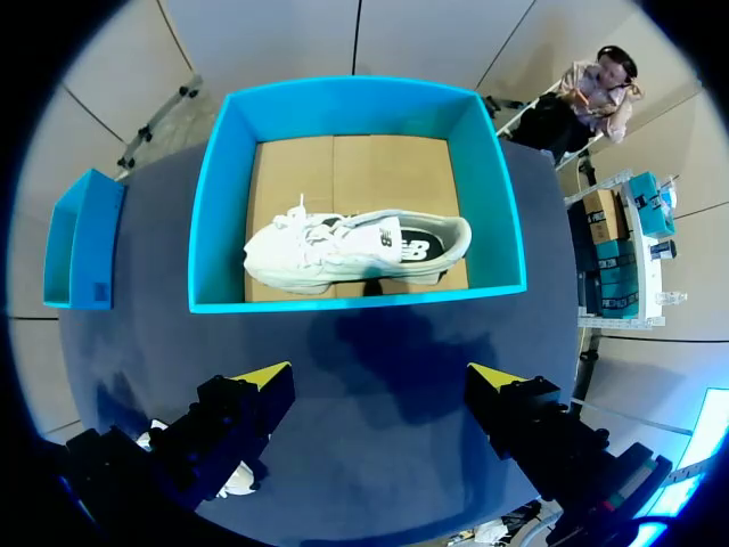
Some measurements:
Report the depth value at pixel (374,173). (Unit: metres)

0.369 m.

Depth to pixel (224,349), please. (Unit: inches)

12.5 in.

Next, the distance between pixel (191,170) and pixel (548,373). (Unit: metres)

0.845 m.

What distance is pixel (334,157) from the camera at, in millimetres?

361 mm.

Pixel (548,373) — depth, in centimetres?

39.2 cm.

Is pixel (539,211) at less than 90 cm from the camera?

Yes.

